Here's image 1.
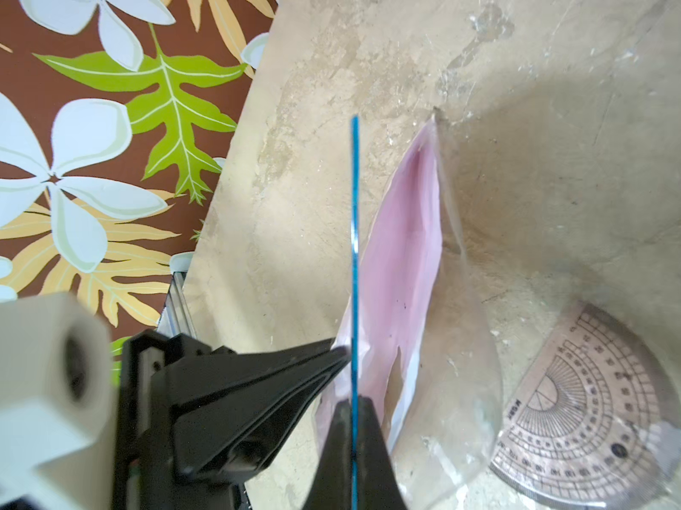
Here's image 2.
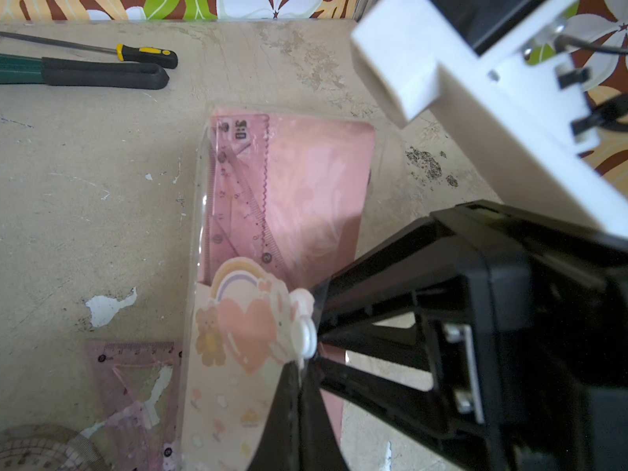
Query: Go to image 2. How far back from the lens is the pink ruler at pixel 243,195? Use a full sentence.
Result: The camera's distance to the pink ruler at pixel 243,195 comes out to 110 millimeters.
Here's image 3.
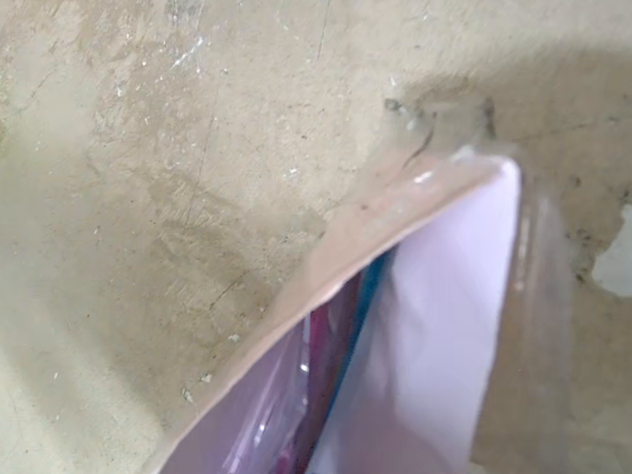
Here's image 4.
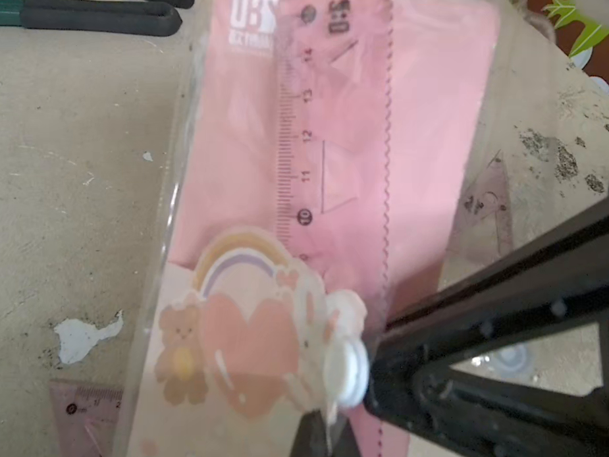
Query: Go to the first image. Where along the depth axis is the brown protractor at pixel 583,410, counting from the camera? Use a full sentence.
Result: Relative to the camera, the brown protractor at pixel 583,410 sits at a depth of 132 millimeters.
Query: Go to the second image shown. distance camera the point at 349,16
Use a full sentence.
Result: The z-distance from the camera to the point at 349,16 is 584 millimeters.
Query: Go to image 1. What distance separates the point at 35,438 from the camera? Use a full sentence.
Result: The picture puts the point at 35,438 at a depth of 69 millimeters.
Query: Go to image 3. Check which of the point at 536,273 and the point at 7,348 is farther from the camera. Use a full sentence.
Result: Between the point at 536,273 and the point at 7,348, the more distant from the lens is the point at 7,348.
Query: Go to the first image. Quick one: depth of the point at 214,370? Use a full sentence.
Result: The depth at the point at 214,370 is 134 millimeters.
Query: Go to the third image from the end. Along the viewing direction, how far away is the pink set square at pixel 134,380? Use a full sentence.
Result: The camera sees the pink set square at pixel 134,380 at a depth of 162 millimeters.
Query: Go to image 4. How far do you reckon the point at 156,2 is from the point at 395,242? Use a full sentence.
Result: The point at 156,2 and the point at 395,242 sit about 320 millimeters from each other.
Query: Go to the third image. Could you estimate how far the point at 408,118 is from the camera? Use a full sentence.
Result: The point at 408,118 sits 147 millimeters from the camera.
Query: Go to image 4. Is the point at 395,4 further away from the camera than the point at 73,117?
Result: no
